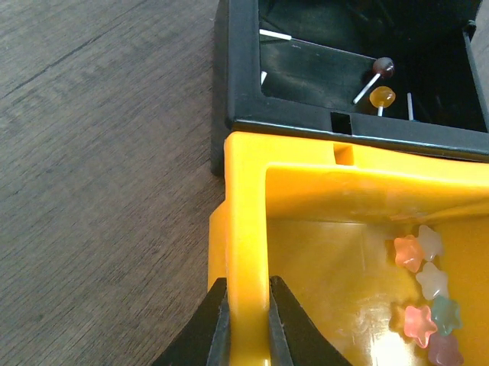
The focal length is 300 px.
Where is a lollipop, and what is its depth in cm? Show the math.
Pixel: (383, 97)
Opposite edges: (372, 91), (389, 106)
Size in the image = √((389 - 372)² + (106 - 91)²) = 23 px
Real size ≈ 1.5 cm
Depth = focal length × real size / size in the image = 300 × 1.5 / 23 = 19.6 cm
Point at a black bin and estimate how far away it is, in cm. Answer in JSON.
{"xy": [316, 70], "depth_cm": 20.4}
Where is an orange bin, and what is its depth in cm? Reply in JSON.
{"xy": [313, 213], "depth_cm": 14.4}
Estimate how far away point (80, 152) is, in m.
0.14
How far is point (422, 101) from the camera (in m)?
0.20
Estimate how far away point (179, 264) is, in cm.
14.1
